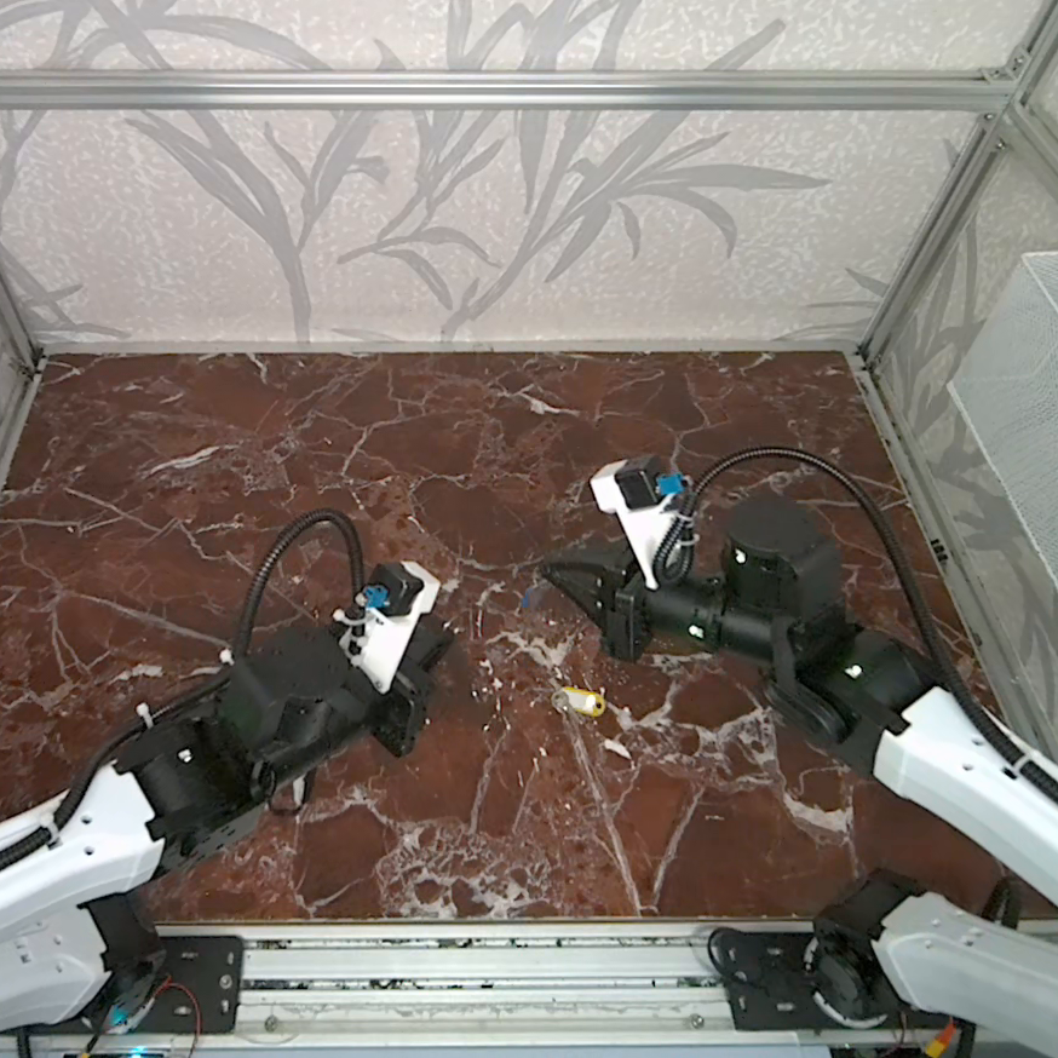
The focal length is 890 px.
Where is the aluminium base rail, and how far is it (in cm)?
(622, 979), 77.0 cm
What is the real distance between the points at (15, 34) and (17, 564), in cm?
57.6
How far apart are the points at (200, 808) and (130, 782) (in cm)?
4.7
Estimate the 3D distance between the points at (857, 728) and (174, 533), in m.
0.75
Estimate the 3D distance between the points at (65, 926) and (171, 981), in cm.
17.7
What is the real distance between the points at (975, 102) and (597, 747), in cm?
79.9
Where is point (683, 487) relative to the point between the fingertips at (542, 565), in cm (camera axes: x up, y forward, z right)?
7.3, -10.6, 8.5
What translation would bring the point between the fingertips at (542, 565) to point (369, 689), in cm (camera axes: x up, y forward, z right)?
-7.9, -8.2, -14.1
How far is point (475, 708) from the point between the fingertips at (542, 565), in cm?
24.7
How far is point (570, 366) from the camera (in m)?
1.22
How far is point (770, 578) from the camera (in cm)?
58.4
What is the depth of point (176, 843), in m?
0.56
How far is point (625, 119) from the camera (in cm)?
102.9
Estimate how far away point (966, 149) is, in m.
1.04
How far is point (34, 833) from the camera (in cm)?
50.5
